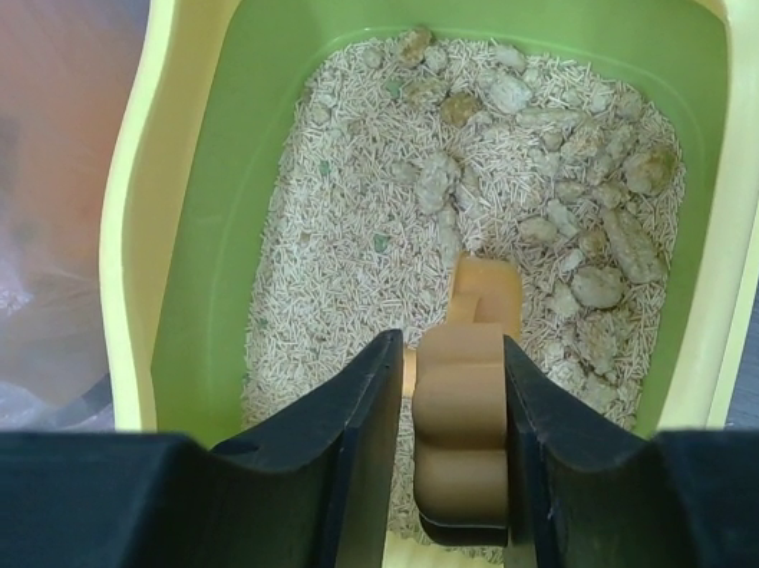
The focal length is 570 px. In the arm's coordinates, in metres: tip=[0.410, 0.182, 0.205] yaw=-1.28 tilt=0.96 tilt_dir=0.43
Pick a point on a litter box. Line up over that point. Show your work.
Litter box: at (665, 5)
Spot straight below the gripper: (507, 328)
Error right in the image ≈ 0.076 m
Error up in the image ≈ 0.140 m
Image right, in the arm's axes = (cos(yaw), sin(yaw)) = (cos(-1.28), sin(-1.28)) = (0.287, -0.958)
Image up, in the arm's axes = (-sin(yaw), cos(yaw)) = (0.958, 0.287)
Move = error right * image right + error up * image up = 0.076 * (0.287, -0.958) + 0.140 * (0.958, 0.287) = (0.156, -0.033) m
Target = tip + move = (0.410, 0.182) + (0.156, -0.033) = (0.566, 0.149) m
Distance to move = sqrt(0.156^2 + (-0.033)^2) = 0.159 m
Lined up before the move (within 0.02 m)? 0.159 >= 0.02, so no
